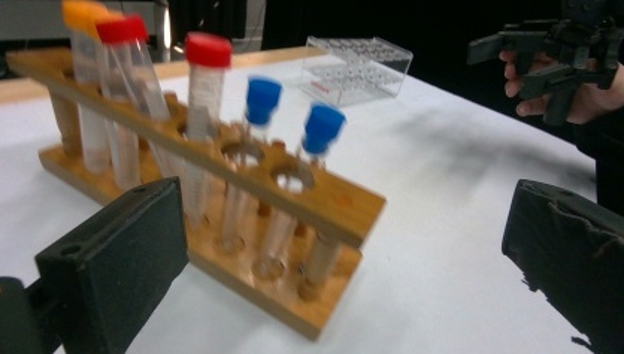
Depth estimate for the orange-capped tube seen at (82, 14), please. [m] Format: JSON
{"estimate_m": 0.163}
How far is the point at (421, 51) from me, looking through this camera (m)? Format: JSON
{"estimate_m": 1.136}
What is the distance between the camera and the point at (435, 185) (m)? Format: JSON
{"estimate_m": 0.346}
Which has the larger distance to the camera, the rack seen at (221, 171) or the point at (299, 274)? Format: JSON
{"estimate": "point at (299, 274)"}
